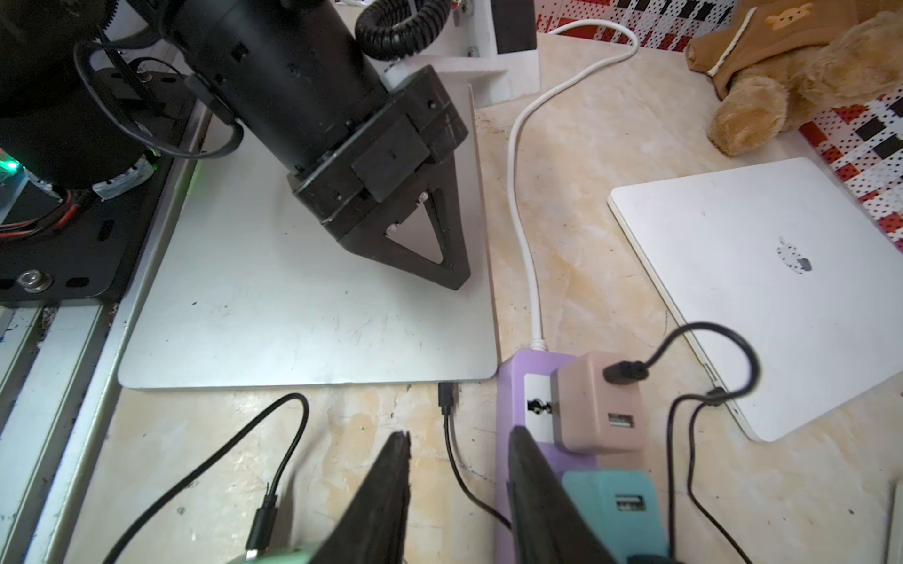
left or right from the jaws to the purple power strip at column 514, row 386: right
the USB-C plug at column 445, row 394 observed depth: 20 centimetres
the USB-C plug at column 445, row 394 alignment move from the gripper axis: left 1 centimetre / down 6 centimetres
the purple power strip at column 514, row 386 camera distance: 19 centimetres
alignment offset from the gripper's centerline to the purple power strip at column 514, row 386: right 3 centimetres / down 5 centimetres
